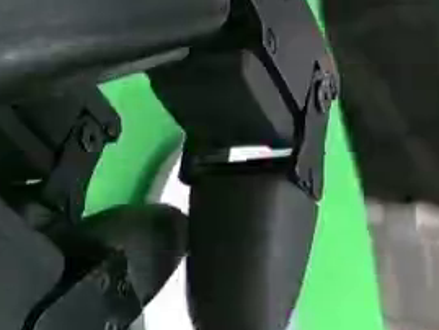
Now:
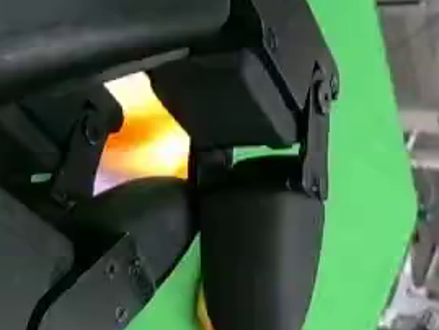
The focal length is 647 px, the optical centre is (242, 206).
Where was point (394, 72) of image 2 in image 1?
hidden
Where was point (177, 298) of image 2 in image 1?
out of view
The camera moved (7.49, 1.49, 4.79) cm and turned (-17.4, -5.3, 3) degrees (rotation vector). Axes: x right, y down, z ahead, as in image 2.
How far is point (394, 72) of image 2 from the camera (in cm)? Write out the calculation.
In image 1: hidden, so can't triangulate
Depth ≈ 130.4 cm
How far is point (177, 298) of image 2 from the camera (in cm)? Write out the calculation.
In image 1: out of view, so can't triangulate
Depth ≈ 42.3 cm
